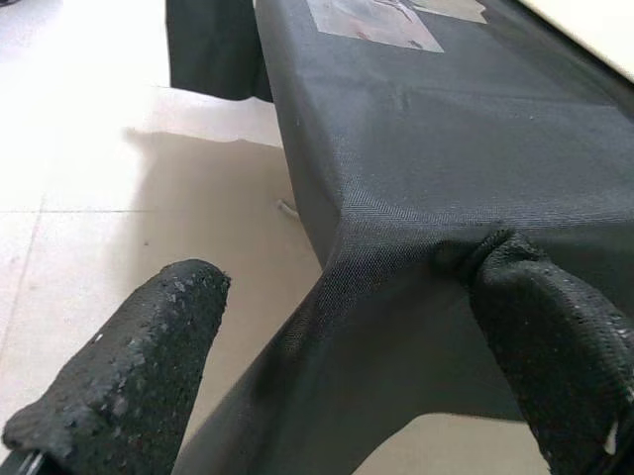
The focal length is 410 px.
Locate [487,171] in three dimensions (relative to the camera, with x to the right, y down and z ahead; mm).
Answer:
(50, -20, 120)

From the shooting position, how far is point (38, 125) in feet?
3.237

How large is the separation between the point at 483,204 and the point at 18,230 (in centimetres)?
96.8

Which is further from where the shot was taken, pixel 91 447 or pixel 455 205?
pixel 455 205

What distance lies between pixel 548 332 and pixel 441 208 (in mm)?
42

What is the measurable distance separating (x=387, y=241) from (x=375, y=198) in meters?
0.014

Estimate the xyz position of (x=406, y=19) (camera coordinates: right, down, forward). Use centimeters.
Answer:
(4.8, -12.3, 22.3)

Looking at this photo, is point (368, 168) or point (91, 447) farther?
point (368, 168)

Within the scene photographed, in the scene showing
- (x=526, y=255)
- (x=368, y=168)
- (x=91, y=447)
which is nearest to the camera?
(x=91, y=447)

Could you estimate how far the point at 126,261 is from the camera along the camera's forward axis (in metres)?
0.816

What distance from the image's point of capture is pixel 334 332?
10.0 centimetres

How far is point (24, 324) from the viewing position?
0.700 metres

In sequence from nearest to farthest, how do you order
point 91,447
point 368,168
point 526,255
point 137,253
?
point 91,447 → point 526,255 → point 368,168 → point 137,253

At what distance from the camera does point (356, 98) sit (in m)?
0.142

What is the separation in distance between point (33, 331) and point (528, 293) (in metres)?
0.841

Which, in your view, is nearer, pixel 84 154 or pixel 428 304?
pixel 428 304

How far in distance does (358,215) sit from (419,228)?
0.015m

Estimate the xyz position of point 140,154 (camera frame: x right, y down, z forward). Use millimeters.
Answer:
(-460, -210, 1003)

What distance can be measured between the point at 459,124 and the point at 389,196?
56 mm

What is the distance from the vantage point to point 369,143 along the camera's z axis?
4.76 inches

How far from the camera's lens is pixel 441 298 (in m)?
0.106

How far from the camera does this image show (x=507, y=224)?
102mm

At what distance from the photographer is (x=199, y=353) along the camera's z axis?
85 millimetres
